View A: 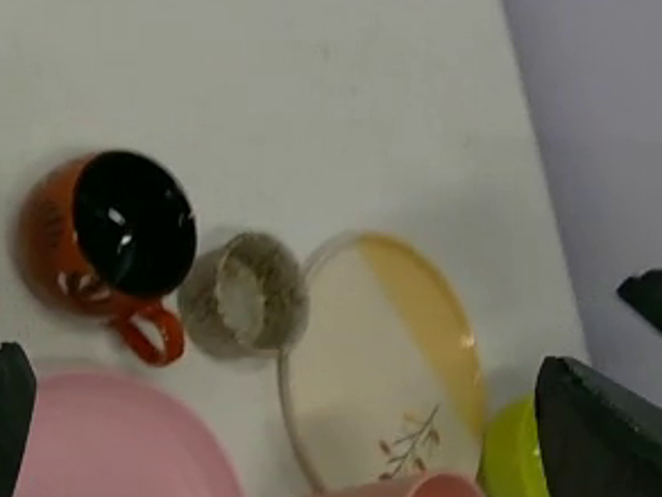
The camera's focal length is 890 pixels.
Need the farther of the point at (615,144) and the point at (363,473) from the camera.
the point at (615,144)
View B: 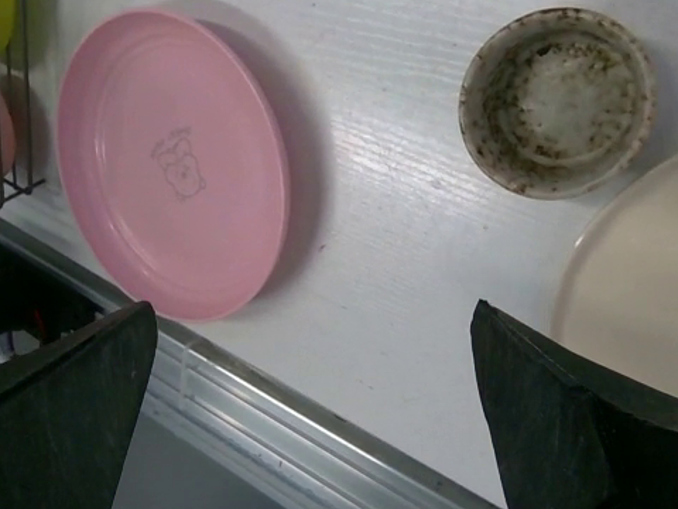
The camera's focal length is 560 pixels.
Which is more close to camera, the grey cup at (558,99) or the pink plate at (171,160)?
the grey cup
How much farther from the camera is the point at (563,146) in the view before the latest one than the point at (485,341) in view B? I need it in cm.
76.5 centimetres
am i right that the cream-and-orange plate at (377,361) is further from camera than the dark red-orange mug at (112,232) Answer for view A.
yes
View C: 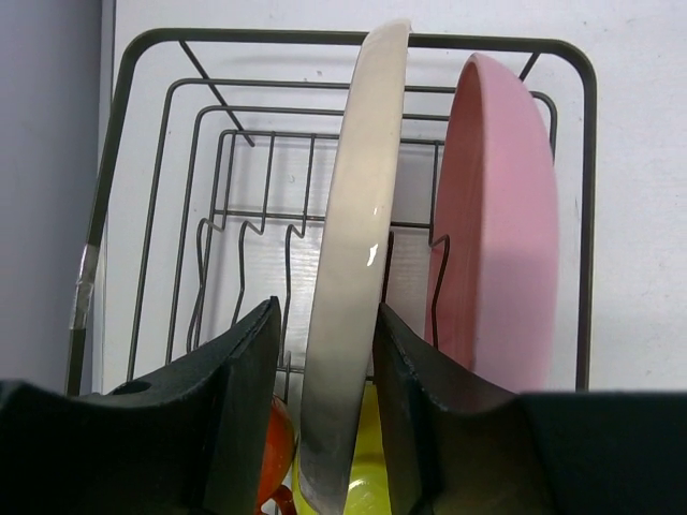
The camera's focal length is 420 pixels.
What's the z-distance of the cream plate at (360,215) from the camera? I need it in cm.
about 10.6 centimetres
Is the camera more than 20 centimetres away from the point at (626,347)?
yes
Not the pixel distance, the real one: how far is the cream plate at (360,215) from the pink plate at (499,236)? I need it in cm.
about 3.6 centimetres
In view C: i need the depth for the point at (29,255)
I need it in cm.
about 32.0 centimetres
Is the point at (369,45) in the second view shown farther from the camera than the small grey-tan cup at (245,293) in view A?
no
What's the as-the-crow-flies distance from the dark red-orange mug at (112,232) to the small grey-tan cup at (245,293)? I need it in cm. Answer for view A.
about 10.5 centimetres
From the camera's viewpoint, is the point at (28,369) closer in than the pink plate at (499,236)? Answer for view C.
no
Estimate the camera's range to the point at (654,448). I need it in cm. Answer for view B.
about 6.5 centimetres
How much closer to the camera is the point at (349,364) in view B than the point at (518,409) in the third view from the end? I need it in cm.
30.9 centimetres
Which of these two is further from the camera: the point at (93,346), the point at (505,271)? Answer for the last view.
the point at (93,346)
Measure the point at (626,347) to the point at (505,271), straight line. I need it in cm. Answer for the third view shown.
about 25.7 centimetres
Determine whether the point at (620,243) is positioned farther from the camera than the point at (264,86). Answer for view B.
no
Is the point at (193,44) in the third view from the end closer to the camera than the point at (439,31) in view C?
no
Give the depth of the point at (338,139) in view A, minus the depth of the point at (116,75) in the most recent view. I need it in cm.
28.1 centimetres
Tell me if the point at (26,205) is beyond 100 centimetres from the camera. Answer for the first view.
no
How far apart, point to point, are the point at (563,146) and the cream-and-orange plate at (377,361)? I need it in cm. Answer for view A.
about 39.8 centimetres
